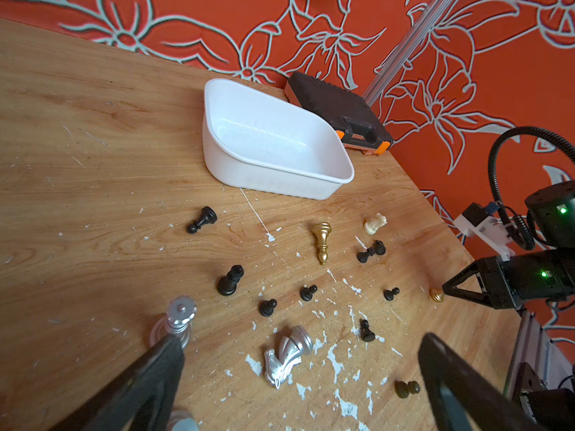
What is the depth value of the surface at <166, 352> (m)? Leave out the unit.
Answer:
0.090
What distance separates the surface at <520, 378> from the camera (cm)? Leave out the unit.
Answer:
40.5
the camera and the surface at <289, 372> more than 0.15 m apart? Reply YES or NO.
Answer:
YES
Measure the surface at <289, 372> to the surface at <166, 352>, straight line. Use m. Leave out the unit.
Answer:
0.178
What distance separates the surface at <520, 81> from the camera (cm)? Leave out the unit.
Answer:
54.1
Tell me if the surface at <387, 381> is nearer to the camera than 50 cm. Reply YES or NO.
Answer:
YES
